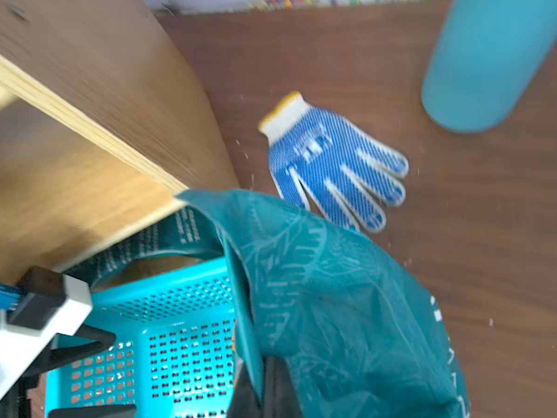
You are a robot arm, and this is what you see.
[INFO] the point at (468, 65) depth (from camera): 0.307 m.
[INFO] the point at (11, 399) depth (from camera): 0.224 m.
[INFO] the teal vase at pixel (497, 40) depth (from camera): 0.273 m.
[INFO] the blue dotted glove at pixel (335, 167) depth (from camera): 0.411 m.
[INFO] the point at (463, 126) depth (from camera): 0.378 m.
